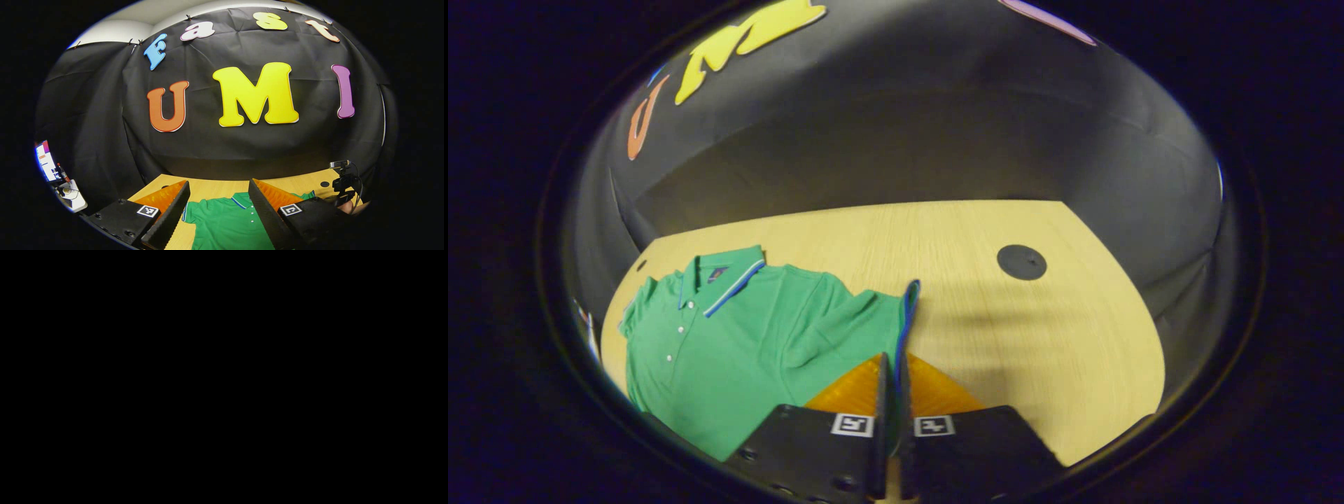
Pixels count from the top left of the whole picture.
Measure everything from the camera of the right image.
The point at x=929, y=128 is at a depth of 8 inches.
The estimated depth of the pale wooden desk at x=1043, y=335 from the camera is 6 inches.
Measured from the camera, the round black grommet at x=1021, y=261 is 8 inches away.
